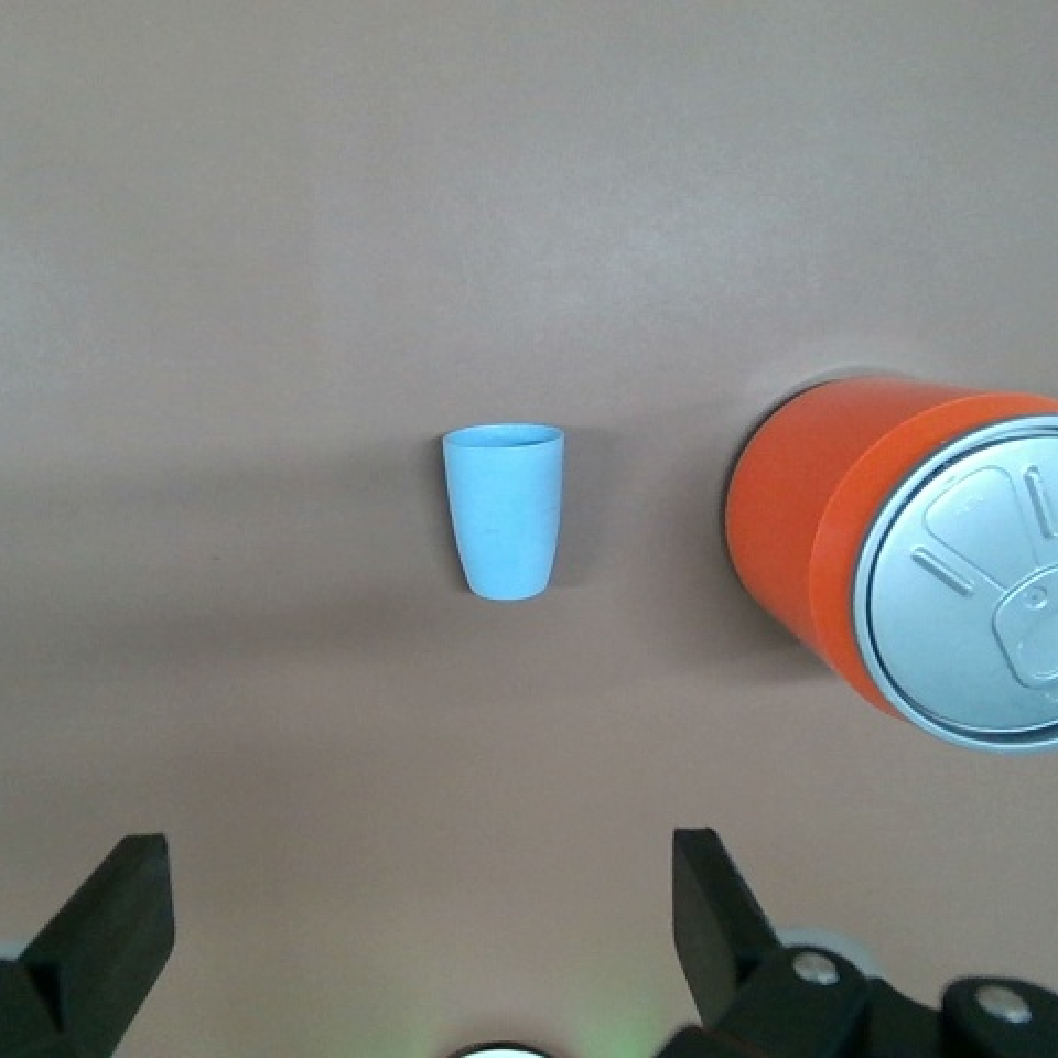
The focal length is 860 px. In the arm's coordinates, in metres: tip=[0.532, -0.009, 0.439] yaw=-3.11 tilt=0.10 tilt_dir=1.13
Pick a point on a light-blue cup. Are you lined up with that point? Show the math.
Light-blue cup: pixel (501, 463)
Spot straight below the gripper: (484, 502)
Gap right in the image: about 0.012 m
Gap up in the image: about 0.025 m
Image right, in the arm's axes = (cos(yaw), sin(yaw)) = (cos(-3.11), sin(-3.11)) = (-1.000, -0.032)
Image up, in the arm's axes = (-sin(yaw), cos(yaw)) = (0.032, -1.000)
Move = gap right * image right + gap up * image up = 0.012 * (-1.000, -0.032) + 0.025 * (0.032, -1.000) = (-0.011, -0.025) m
New position = tip + move = (0.532, -0.009) + (-0.011, -0.025) = (0.521, -0.034) m
Distance to move = sqrt((-0.011)^2 + (-0.025)^2) = 0.027 m
Lined up (within 0.02 m)? 0.027 >= 0.02, so no
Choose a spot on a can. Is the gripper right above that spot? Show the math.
Can: pixel (966, 545)
Spot straight below the gripper: (484, 502)
Gap right in the image: about 0.228 m
Gap up in the image: about 0.001 m
Image right, in the arm's axes = (cos(yaw), sin(yaw)) = (cos(-3.11), sin(-3.11)) = (-1.000, -0.032)
Image up, in the arm's axes = (-sin(yaw), cos(yaw)) = (0.032, -1.000)
Move = gap right * image right + gap up * image up = 0.228 * (-1.000, -0.032) + 0.001 * (0.032, -1.000) = (-0.228, -0.008) m
New position = tip + move = (0.532, -0.009) + (-0.228, -0.008) = (0.304, -0.017) m
Distance to move = sqrt((-0.228)^2 + (-0.008)^2) = 0.228 m
Lined up (within 0.02 m)? 0.228 >= 0.02, so no
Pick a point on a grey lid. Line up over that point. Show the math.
Grey lid: pixel (1019, 563)
Spot straight below the gripper: (484, 502)
Gap right in the image: about 0.254 m
Gap up in the image: about -0.007 m
Image right, in the arm's axes = (cos(yaw), sin(yaw)) = (cos(-3.11), sin(-3.11)) = (-1.000, -0.032)
Image up, in the arm's axes = (-sin(yaw), cos(yaw)) = (0.032, -1.000)
Move = gap right * image right + gap up * image up = 0.254 * (-1.000, -0.032) + (-0.007) * (0.032, -1.000) = (-0.254, -0.001) m
New position = tip + move = (0.532, -0.009) + (-0.254, -0.001) = (0.278, -0.010) m
Distance to move = sqrt((-0.254)^2 + (-0.001)^2) = 0.254 m
Lined up before the move (within 0.02 m)? 0.254 >= 0.02, so no
